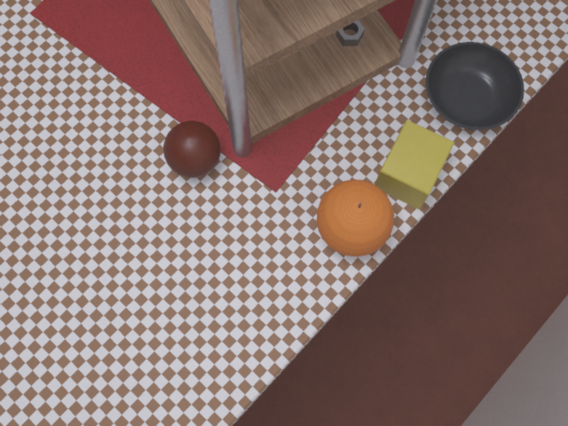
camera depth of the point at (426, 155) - 647 millimetres.
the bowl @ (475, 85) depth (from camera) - 720 millimetres.
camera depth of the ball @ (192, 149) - 638 millimetres.
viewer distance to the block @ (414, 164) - 644 millimetres.
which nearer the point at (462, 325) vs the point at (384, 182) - The point at (384, 182).
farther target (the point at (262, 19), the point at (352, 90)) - The point at (352, 90).
